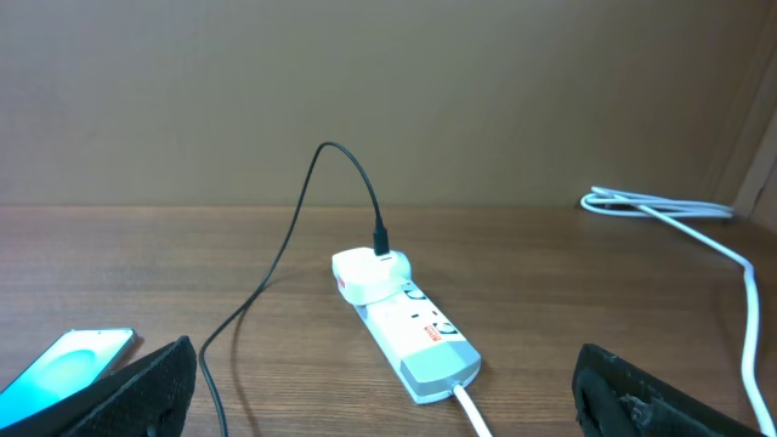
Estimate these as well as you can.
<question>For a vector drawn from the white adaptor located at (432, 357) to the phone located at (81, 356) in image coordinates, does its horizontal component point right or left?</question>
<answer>left</answer>
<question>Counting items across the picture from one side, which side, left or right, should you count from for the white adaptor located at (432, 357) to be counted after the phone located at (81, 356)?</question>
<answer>left</answer>
